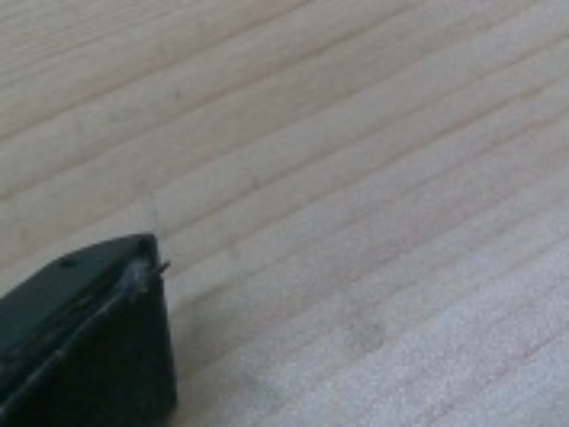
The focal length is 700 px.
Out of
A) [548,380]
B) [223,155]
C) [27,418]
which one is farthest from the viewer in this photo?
[223,155]

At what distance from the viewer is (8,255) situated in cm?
12.2

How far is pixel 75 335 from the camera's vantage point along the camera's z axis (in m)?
0.073

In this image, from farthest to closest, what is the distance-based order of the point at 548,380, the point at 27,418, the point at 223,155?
the point at 223,155
the point at 548,380
the point at 27,418

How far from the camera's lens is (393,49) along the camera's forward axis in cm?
12.6

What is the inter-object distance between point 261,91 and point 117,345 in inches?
2.41

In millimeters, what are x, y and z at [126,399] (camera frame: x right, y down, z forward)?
(-17, 20, 82)

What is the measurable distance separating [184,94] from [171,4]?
2.1cm

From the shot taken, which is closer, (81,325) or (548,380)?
(81,325)

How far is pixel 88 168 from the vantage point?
127 millimetres

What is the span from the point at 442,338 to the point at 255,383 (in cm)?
2.8

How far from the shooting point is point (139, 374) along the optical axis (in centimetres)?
8.4

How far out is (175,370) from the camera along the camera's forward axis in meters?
0.102

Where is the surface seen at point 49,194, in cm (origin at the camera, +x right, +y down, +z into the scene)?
(-3.8, -0.3, 12.6)

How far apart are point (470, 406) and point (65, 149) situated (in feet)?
0.264

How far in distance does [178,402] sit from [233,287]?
0.74 inches

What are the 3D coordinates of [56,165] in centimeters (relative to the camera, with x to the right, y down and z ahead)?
(-3.7, -0.8, 12.8)

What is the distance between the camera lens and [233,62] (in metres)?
0.131

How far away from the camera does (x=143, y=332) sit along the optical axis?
8.4 cm

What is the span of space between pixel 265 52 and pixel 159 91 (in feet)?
0.065

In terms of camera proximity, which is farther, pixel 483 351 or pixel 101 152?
pixel 101 152

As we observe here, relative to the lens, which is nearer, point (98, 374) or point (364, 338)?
point (98, 374)

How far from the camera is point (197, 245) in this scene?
11.7cm
